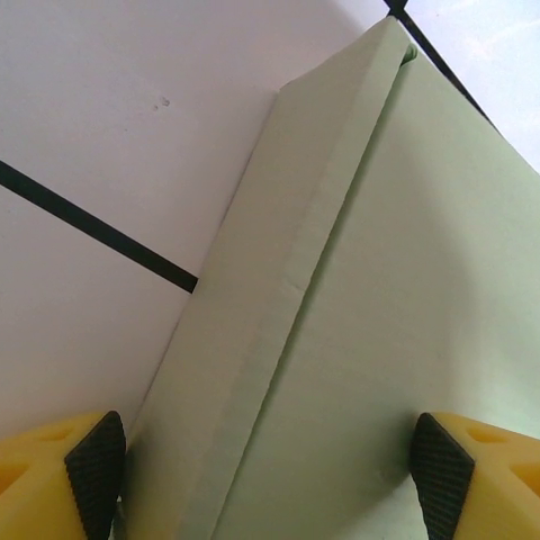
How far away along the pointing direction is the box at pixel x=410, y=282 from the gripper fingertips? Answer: around 10 mm
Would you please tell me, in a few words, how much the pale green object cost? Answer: Sorry, the photo can't show that.
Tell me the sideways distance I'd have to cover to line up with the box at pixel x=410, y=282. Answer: right 28 mm
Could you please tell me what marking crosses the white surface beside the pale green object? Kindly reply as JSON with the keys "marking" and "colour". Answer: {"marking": "straight lines", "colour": "black"}
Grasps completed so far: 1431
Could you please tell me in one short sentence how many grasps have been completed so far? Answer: So far, 1431 grasps have been completed.
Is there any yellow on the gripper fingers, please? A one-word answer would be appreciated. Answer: Yes
